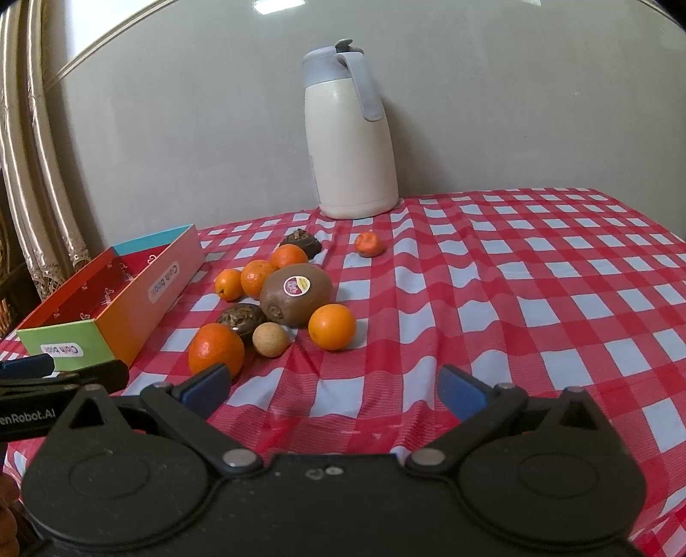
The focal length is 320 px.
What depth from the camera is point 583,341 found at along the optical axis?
0.165 meters

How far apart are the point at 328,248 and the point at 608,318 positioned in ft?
0.951

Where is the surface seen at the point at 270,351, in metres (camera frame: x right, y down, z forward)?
(-0.043, 0.041, 0.209)

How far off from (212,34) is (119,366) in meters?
0.600

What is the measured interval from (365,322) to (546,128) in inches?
20.86

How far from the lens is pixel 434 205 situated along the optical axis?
44.7 centimetres

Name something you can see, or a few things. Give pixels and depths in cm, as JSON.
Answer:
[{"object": "sticker", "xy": [296, 293], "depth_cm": 22.6}, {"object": "lone small orange fruit", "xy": [368, 244], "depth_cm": 32.7}, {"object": "cream thermos jug", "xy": [349, 137], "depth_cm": 38.9}]

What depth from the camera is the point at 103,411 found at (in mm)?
62

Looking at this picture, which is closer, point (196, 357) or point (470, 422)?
point (470, 422)

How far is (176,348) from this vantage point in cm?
24.7

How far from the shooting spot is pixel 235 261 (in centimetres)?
39.5

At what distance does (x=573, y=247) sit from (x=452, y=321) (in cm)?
19.8

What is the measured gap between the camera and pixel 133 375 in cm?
21.9

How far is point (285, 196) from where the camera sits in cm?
57.4

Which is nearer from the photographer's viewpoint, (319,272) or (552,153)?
(319,272)

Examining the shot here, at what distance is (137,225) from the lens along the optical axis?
2.091 feet

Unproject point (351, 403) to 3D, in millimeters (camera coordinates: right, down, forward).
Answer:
(9, 63, 170)

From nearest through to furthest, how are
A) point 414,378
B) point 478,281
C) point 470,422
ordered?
point 470,422 < point 414,378 < point 478,281
